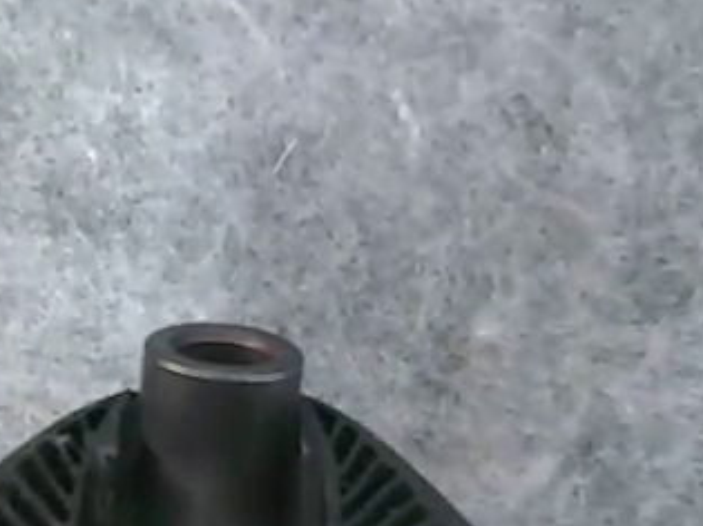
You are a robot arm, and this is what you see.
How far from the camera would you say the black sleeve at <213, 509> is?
It's about 4.6 inches away.
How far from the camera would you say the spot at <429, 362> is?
It's about 6.1 inches away.
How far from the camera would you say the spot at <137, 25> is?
It's about 6.0 inches away.
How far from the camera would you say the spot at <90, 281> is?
It's about 6.0 inches away.
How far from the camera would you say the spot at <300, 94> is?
It's about 6.0 inches away.
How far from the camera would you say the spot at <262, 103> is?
It's about 6.0 inches away.
